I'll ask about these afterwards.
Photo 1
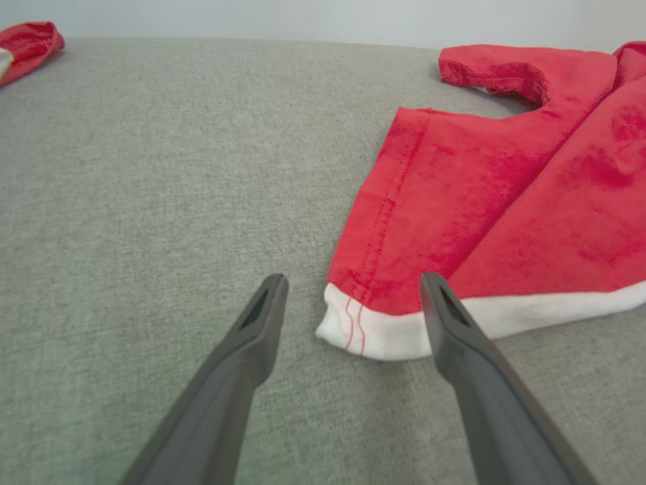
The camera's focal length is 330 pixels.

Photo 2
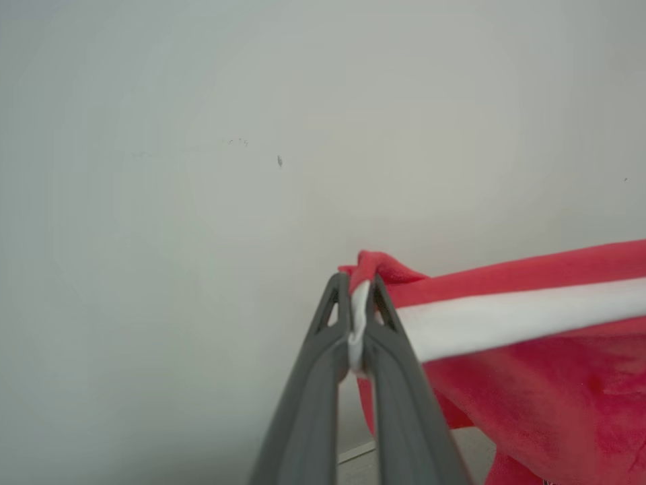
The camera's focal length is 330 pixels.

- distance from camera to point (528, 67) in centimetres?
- 27.0 cm
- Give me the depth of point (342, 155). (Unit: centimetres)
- 27.1 cm
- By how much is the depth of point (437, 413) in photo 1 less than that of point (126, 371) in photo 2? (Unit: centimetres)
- 22.0 cm
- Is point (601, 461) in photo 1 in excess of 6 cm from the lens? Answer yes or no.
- Yes
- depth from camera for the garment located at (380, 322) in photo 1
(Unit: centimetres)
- 11.5 cm
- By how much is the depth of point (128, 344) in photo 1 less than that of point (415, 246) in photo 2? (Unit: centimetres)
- 23.0 cm
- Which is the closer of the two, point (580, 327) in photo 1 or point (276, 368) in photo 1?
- Point (276, 368) in photo 1
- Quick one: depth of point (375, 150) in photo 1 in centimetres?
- 17.5 cm
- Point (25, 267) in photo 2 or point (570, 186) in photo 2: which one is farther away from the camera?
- Point (570, 186) in photo 2
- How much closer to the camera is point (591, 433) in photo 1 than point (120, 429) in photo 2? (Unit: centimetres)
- 25.2 cm
